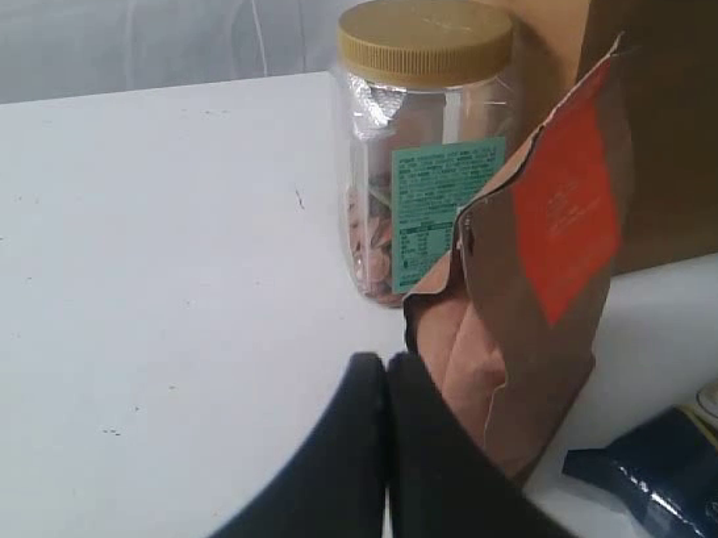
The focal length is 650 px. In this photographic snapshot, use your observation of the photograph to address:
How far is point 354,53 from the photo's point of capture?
318 millimetres

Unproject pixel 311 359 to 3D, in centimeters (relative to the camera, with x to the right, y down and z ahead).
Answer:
(-2.7, 5.0, 36.4)

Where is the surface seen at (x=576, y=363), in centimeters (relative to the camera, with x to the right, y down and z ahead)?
(9.9, 4.3, 29.6)

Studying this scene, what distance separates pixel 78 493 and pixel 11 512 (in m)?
0.028

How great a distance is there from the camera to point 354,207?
0.371m

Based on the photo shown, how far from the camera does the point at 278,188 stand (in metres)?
0.514

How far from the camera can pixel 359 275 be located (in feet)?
1.290

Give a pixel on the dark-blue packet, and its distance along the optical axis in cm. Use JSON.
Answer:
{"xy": [694, 467], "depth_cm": 26.7}

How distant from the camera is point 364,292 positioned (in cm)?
39.3

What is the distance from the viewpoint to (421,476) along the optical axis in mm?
78

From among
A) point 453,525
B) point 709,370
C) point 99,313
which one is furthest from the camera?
point 99,313

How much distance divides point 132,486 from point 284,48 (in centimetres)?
58.5

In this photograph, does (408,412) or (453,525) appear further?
(408,412)

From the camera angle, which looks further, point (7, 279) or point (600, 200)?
point (7, 279)

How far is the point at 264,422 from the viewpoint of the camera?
331mm

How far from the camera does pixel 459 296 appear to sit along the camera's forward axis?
22.2cm

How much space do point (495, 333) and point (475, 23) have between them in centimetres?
18.8

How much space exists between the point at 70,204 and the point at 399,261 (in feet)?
0.935
